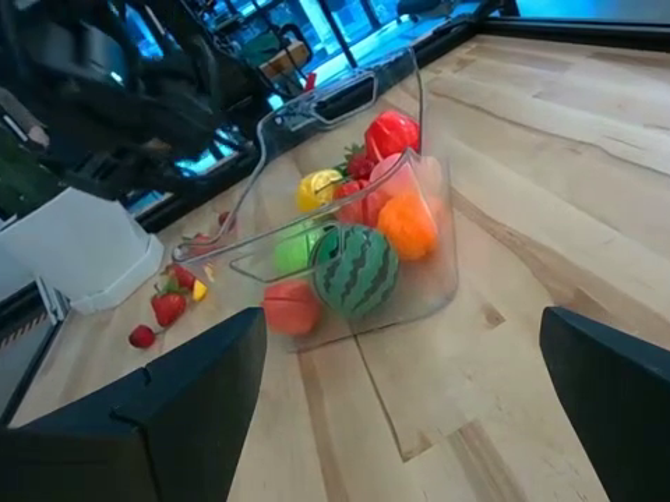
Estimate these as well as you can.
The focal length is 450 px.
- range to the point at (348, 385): 0.286 metres
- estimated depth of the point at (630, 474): 0.074 metres
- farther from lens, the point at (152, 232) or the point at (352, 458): the point at (152, 232)
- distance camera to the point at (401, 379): 0.268 metres
